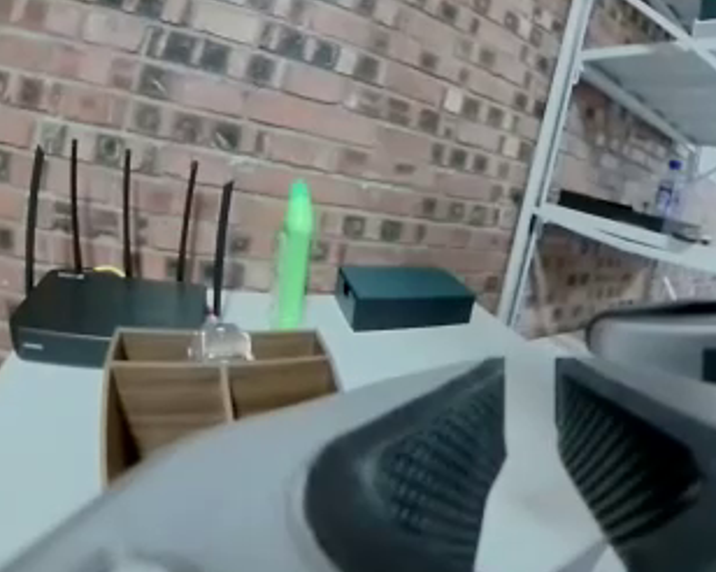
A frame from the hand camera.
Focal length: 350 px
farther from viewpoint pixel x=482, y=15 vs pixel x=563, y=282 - pixel x=563, y=282
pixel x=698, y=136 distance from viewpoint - 789mm
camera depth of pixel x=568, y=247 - 917mm
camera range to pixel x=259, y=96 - 577mm
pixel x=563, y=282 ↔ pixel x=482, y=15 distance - 815mm
